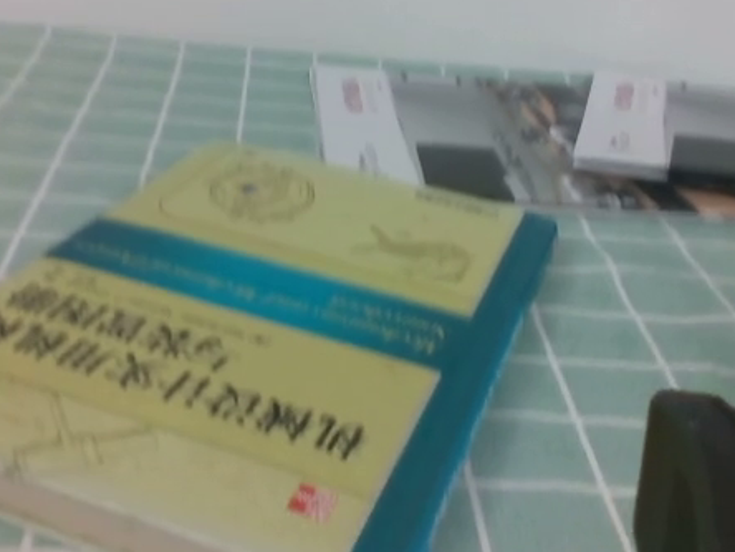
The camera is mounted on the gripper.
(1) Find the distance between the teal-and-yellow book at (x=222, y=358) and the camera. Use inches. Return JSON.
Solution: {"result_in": 14.5}
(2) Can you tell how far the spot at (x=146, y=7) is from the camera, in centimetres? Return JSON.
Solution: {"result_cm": 74.5}
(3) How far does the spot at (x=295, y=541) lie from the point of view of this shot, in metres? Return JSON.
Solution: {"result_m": 0.298}
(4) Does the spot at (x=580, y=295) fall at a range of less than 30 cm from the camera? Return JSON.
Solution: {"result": false}
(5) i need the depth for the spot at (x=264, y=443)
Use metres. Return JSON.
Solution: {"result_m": 0.332}
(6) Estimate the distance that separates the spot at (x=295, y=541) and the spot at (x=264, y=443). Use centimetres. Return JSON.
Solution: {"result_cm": 4.3}
